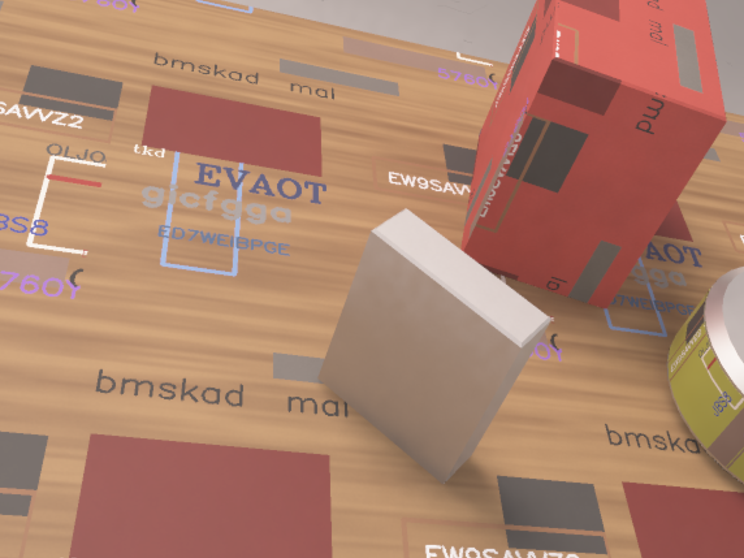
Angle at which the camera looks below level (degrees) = 44
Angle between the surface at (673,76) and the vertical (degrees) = 90
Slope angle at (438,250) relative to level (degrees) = 0
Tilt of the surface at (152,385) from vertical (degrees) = 90
